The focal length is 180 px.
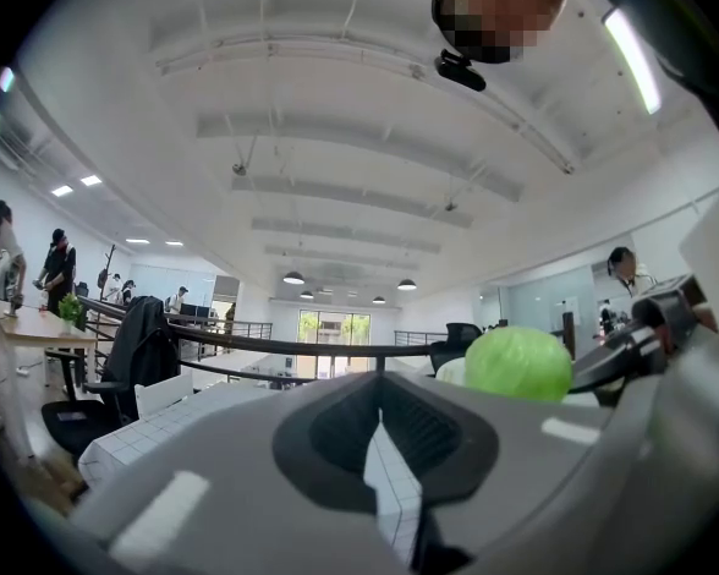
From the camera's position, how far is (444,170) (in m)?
1.907

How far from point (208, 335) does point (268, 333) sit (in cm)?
417.8

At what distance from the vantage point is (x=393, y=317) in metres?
5.476

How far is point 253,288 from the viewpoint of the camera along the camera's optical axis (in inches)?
166.05

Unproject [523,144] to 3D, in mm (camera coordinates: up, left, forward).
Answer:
(1661, -1888, 1313)

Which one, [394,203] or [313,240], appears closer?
[394,203]

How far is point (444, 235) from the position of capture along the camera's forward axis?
3687 mm

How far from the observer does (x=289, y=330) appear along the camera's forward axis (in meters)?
4.857

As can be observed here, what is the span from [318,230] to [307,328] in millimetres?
2740

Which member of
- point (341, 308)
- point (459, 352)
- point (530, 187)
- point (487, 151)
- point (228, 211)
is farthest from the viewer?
point (341, 308)

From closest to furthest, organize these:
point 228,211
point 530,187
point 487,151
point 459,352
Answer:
point 459,352, point 487,151, point 530,187, point 228,211

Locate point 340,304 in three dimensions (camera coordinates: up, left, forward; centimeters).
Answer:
(-47.3, 54.1, 525.3)

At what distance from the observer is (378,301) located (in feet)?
17.359

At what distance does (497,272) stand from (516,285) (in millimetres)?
1504

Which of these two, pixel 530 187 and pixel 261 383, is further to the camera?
pixel 261 383

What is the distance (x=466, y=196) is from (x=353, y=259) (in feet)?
9.373

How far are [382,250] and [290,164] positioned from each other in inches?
104.90

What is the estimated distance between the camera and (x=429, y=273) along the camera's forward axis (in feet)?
14.929

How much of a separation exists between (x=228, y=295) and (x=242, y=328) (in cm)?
84.4

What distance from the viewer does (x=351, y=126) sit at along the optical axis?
1.595m

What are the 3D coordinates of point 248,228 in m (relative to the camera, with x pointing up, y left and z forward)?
(1.190, 2.286, 3.419)

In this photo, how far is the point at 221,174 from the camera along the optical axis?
85.37 inches

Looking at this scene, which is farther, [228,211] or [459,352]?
[228,211]
